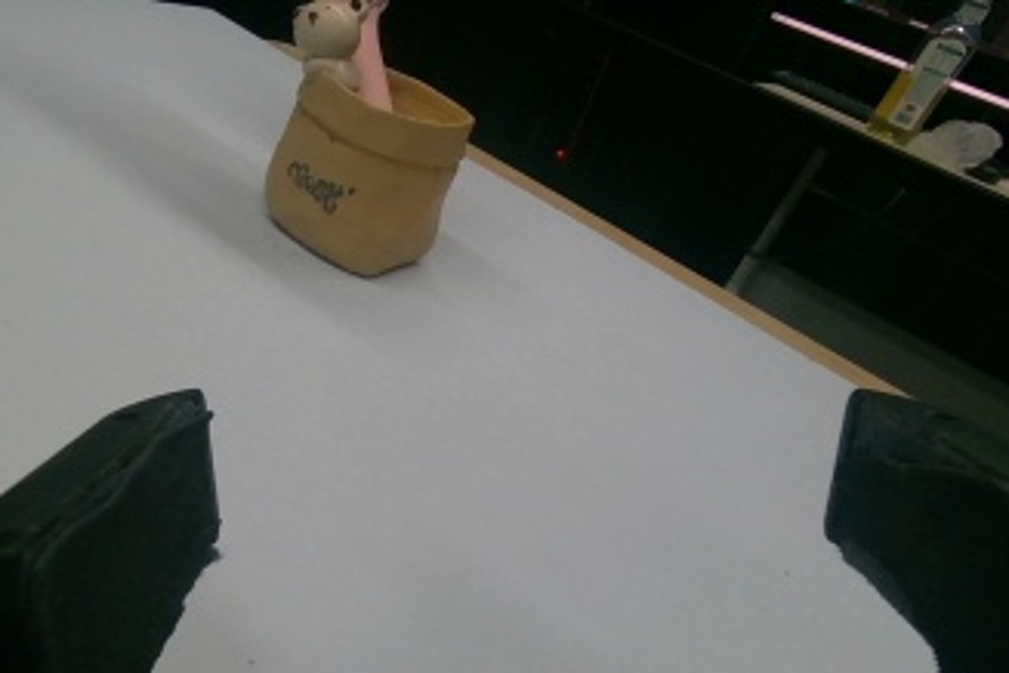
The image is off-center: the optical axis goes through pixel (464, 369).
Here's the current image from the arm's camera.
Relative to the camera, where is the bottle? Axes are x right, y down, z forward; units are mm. (735, -459, 1071)
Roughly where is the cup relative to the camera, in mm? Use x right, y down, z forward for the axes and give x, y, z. (-42, -85, 285)
